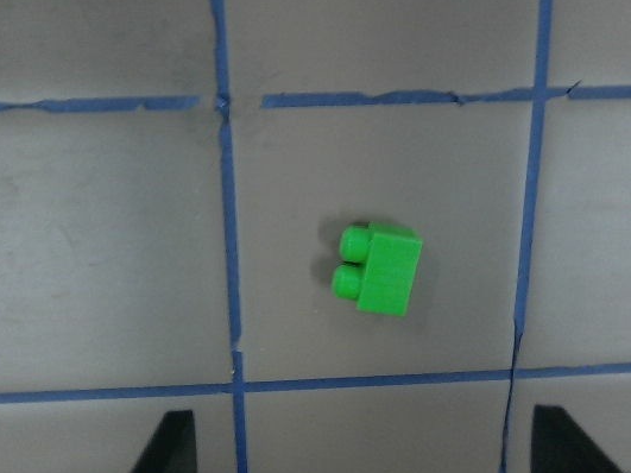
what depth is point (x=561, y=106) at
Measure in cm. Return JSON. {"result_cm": 41.3}
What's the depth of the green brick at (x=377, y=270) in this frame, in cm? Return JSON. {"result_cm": 41.4}
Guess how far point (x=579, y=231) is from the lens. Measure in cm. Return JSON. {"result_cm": 44.4}
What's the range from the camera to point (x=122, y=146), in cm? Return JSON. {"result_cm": 41.4}
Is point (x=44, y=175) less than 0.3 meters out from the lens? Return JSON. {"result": false}
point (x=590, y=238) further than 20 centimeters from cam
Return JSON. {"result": true}
